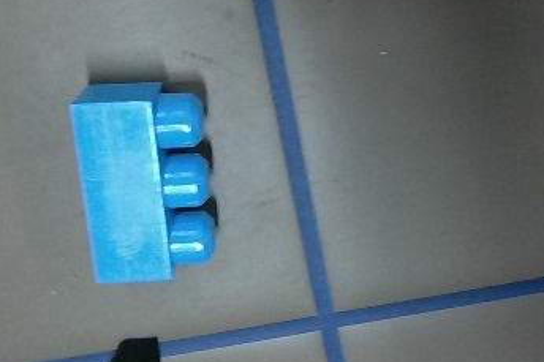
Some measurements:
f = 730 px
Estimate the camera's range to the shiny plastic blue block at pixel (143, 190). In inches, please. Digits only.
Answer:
13.8
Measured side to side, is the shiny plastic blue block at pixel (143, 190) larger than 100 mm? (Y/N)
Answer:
N.
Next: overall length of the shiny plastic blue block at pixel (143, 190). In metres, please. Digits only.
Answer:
0.098
